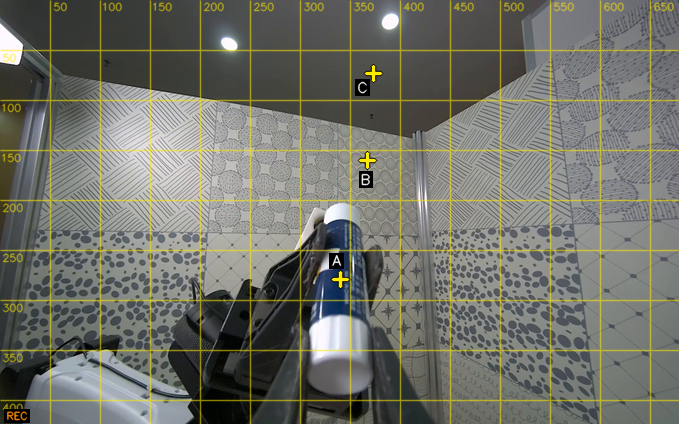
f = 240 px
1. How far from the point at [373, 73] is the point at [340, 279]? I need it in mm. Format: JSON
{"estimate_mm": 2521}
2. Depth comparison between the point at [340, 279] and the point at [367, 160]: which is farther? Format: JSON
{"estimate": "point at [367, 160]"}
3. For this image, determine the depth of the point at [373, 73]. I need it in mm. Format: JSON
{"estimate_mm": 2275}
